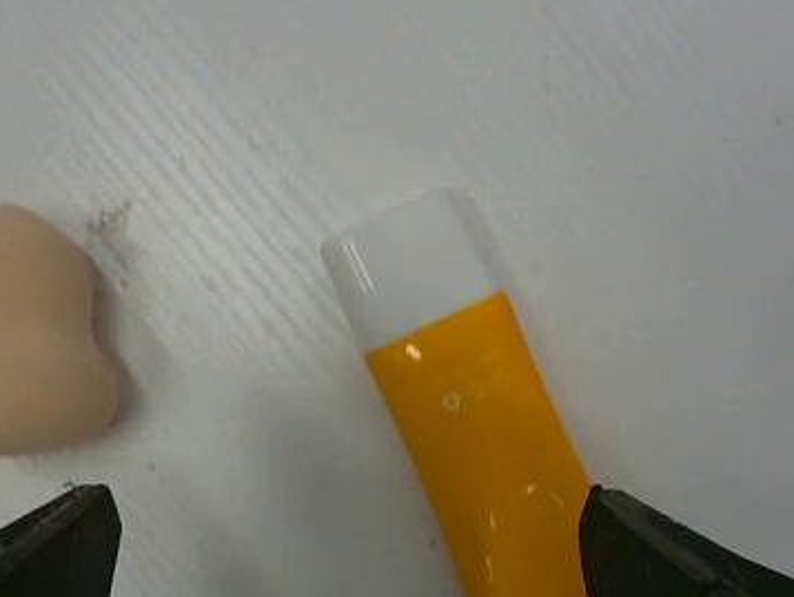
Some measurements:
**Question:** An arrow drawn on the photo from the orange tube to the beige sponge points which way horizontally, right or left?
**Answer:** left

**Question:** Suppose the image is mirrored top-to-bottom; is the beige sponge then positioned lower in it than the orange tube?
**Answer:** yes

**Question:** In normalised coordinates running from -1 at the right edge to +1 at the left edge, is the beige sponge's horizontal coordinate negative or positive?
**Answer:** positive

